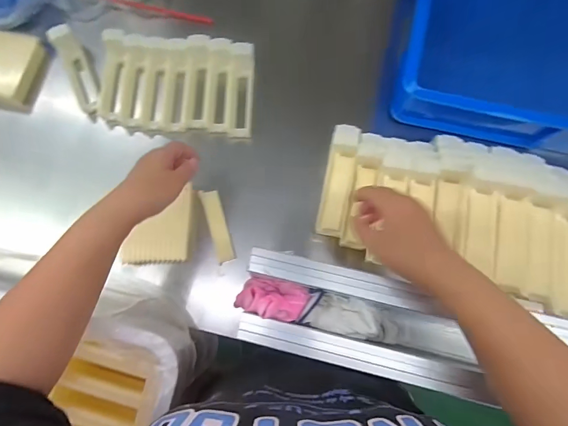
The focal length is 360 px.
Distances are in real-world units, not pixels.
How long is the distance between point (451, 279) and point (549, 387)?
0.334 feet

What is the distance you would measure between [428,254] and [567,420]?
154 mm

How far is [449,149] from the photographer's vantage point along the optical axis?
513 millimetres

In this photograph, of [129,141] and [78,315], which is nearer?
[78,315]

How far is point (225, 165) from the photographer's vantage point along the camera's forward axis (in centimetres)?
70.9

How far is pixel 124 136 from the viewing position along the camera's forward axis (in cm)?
60.9

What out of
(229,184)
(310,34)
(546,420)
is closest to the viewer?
(546,420)

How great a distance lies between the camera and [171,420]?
254 millimetres

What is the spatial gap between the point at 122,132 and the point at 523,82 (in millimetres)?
834

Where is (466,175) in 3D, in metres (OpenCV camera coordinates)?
(0.239, -0.050, 0.490)

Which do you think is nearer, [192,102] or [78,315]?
[78,315]

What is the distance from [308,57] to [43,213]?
195.8 cm

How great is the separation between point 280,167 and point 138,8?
0.409 meters

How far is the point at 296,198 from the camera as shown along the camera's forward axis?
0.815 m

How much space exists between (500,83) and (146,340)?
888 mm

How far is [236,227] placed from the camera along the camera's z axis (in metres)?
0.754

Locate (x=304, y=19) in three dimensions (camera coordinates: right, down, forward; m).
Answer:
(0.110, -1.118, 2.068)

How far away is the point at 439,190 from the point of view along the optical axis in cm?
49.8

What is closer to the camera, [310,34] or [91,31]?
[91,31]

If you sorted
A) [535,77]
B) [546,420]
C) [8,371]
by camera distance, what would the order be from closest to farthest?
[8,371] → [546,420] → [535,77]

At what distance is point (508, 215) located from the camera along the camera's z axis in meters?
0.466

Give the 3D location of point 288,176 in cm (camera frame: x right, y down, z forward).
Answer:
(0.8, -8.2, 79.2)

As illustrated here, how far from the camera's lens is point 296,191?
0.813 meters
